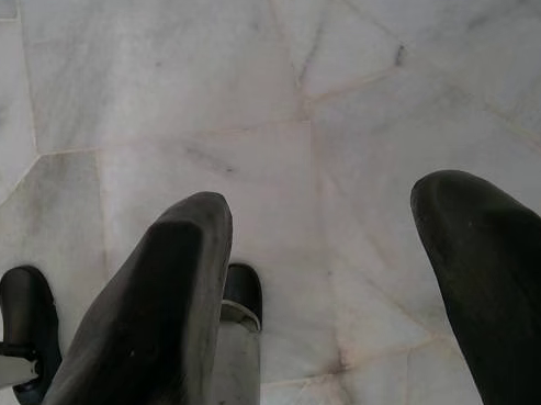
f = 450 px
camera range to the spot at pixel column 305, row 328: 0.645 m
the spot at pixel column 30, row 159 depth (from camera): 0.642 m
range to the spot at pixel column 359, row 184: 0.650 m
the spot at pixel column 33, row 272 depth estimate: 0.631 m
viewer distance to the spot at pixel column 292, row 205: 0.648 m
